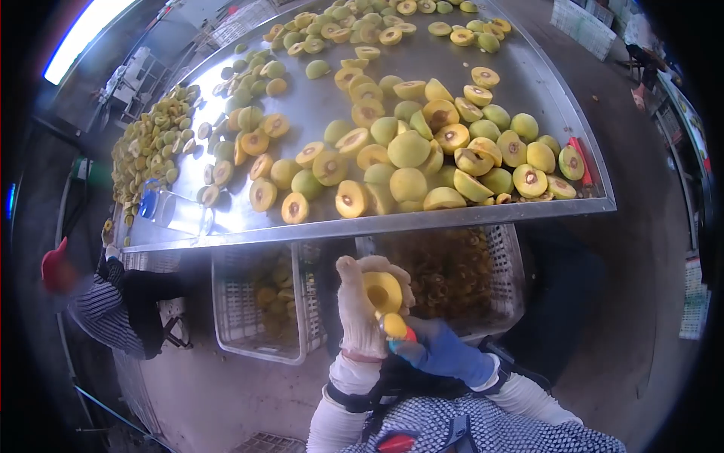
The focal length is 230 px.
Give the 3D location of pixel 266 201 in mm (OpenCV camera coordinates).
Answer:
(-199, -63, 435)

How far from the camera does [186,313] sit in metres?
1.058

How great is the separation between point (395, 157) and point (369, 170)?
4.9cm

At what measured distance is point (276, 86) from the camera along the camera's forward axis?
1.781 feet

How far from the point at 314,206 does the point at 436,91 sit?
324 mm

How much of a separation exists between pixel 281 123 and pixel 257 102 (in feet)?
0.772

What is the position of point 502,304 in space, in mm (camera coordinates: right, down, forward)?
(375, 195, 527)

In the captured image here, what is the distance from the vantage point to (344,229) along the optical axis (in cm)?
35.7

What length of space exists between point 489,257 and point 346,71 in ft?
2.055

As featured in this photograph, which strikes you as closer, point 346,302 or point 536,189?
point 346,302

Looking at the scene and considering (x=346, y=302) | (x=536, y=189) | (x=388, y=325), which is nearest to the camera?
(x=388, y=325)

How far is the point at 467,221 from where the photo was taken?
0.308 m

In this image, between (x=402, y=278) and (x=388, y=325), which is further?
(x=402, y=278)

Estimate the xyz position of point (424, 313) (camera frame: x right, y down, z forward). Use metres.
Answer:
(0.186, 0.254, 0.678)

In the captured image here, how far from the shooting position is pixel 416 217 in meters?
0.328

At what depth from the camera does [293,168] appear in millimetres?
436

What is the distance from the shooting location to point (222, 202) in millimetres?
524

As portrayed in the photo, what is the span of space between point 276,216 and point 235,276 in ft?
1.442

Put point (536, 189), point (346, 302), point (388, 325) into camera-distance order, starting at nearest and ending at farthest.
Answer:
point (388, 325), point (346, 302), point (536, 189)

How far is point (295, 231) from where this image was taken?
38.4 cm

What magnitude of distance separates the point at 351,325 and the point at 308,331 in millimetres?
347

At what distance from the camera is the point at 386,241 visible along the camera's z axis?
2.424 ft
